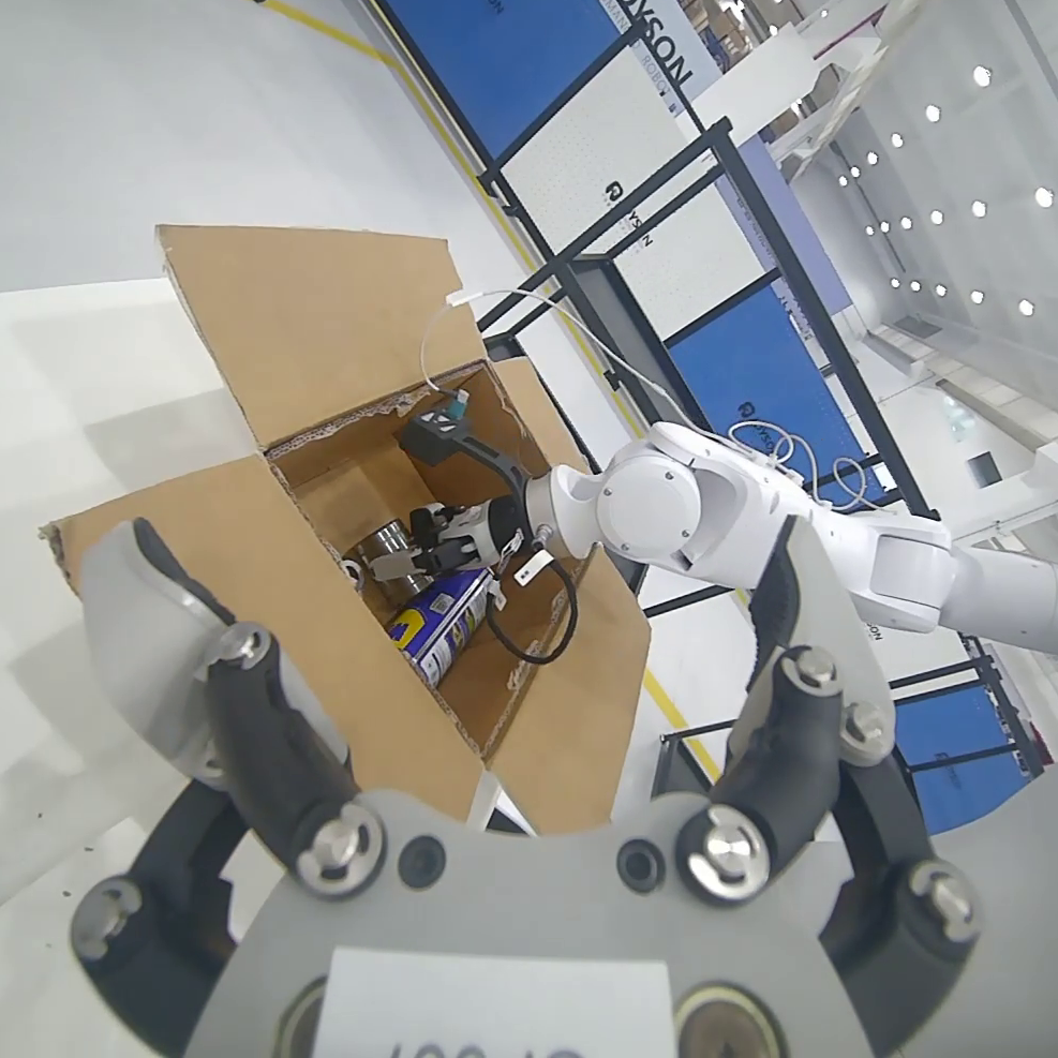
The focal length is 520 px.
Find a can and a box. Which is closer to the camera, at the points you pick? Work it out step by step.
Can: pixel (432, 631), depth ≈ 44.5 cm
Box: pixel (309, 321), depth ≈ 32.2 cm
Depths: 32.2 < 44.5
Closer: box
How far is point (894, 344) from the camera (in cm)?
529.4
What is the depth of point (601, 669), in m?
0.46
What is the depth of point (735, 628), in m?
3.08
